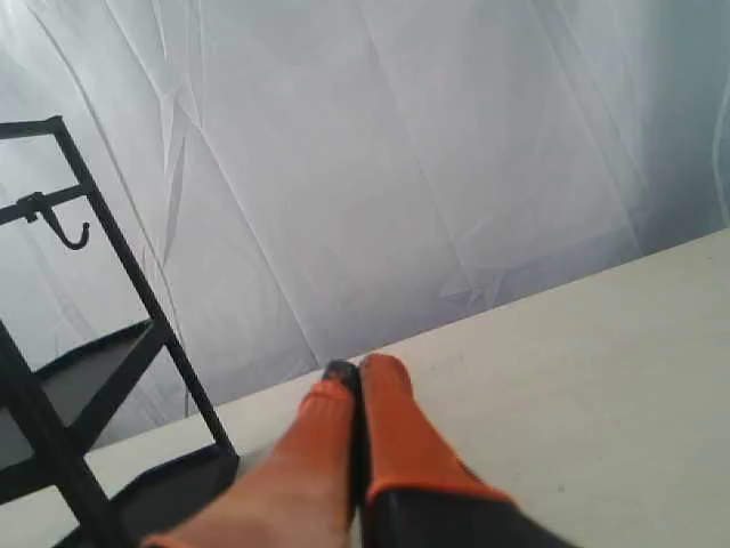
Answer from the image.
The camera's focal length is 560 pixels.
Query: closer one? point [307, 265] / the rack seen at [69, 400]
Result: the rack seen at [69, 400]
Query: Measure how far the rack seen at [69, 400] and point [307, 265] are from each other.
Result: approx. 41.0 centimetres
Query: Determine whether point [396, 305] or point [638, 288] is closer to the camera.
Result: point [638, 288]
